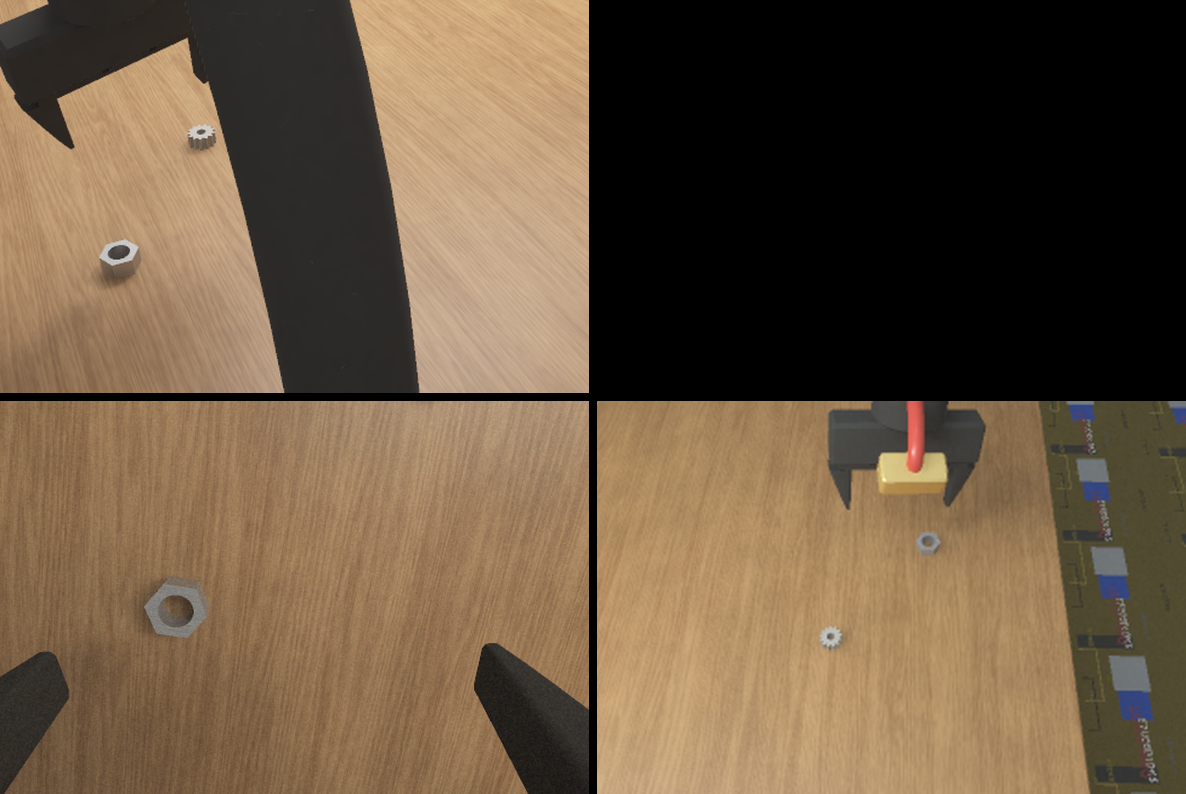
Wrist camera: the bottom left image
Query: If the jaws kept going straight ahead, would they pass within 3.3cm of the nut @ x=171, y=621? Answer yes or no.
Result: no
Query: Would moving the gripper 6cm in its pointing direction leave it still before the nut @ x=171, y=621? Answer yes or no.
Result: yes
